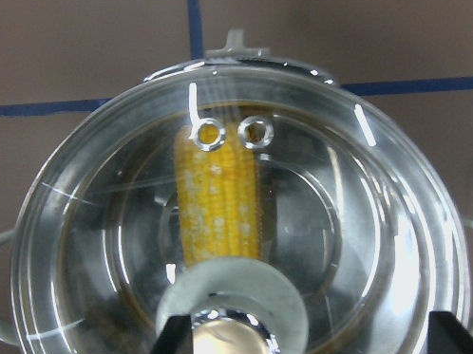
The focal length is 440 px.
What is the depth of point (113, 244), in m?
0.285
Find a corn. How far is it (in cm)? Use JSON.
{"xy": [219, 213], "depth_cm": 26.3}
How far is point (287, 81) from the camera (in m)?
0.227
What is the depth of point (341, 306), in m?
0.318
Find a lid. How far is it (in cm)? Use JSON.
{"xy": [228, 158], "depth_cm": 25.9}
